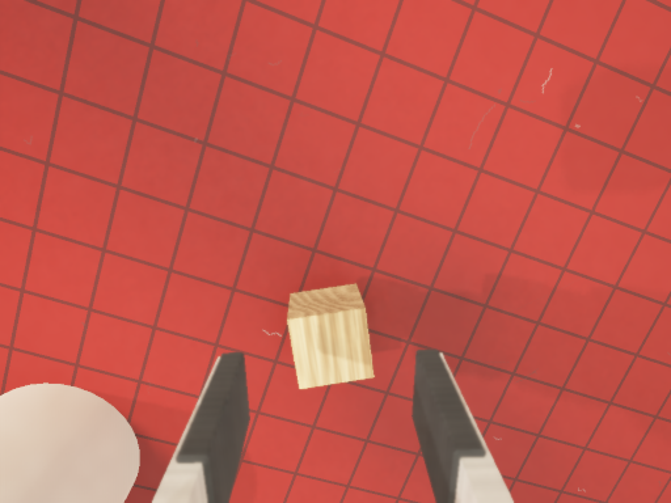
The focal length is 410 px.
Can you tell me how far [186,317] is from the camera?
193mm

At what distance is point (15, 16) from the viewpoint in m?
0.16

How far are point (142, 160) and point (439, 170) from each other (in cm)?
13.1

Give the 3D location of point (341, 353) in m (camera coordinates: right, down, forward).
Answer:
(0.002, 0.042, 0.167)

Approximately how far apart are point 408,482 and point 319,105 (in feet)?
0.66

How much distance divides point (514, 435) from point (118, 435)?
203 mm

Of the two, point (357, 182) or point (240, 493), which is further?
point (240, 493)

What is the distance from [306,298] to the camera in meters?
0.18

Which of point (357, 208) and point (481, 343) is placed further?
point (481, 343)

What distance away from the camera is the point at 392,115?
177mm

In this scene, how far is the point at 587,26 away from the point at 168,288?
219mm

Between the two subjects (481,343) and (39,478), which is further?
(481,343)

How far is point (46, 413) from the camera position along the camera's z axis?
177mm

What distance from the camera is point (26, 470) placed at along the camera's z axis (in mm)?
151

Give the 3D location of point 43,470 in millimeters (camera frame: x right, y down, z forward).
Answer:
(-111, 84, 155)

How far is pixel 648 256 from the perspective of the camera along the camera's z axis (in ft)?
0.66

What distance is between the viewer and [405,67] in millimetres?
173
